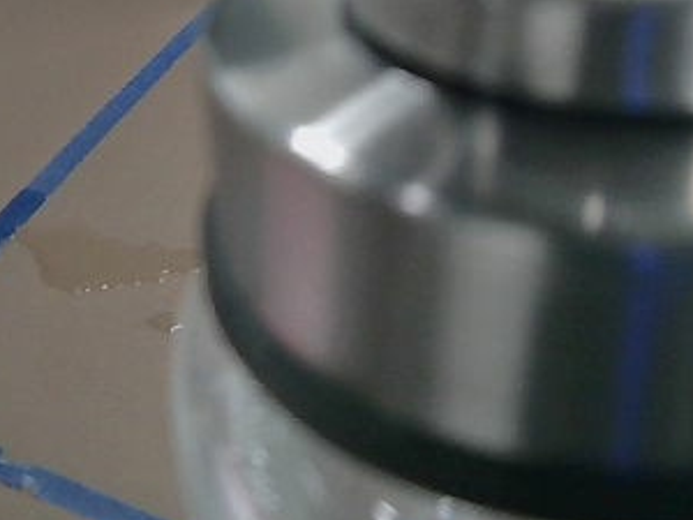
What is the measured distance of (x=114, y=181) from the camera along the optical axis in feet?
1.444

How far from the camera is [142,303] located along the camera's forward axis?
396 mm

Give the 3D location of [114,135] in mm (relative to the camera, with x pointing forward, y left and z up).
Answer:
(462, 99, 54)

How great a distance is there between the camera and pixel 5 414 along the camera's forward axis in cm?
34.4

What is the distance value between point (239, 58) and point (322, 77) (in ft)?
0.183

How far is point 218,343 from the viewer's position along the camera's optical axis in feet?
1.067

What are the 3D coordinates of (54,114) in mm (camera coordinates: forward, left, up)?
(459, 124, 62)

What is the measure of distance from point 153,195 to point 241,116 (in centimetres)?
14.6

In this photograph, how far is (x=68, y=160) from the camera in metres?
0.441

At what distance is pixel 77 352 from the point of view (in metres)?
0.370

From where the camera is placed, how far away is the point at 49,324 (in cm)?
37.5

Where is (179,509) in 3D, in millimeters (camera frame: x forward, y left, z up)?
(337, 50, -75)

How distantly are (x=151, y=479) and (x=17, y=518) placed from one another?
0.134 ft

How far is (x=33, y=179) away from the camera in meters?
0.426

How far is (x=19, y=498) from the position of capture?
0.325 m
